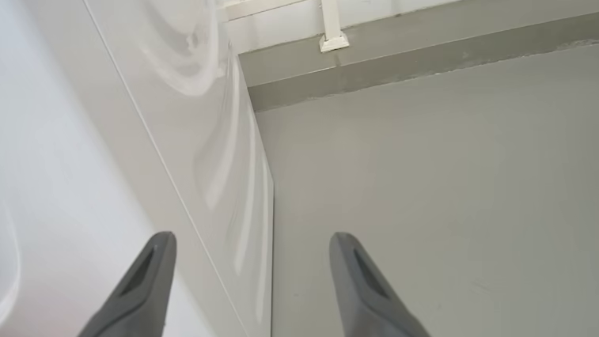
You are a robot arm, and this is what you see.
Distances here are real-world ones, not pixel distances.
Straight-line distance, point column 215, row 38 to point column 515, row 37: 0.816 metres.
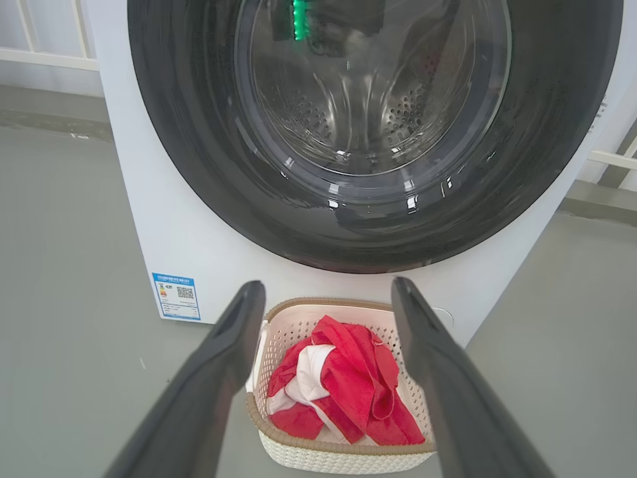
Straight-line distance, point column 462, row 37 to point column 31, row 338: 0.776 metres.
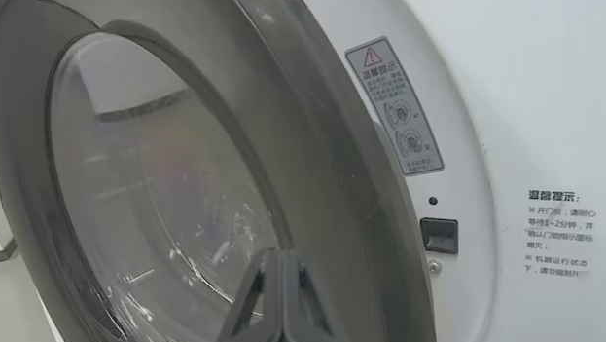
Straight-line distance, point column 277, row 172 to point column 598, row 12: 0.160 metres.
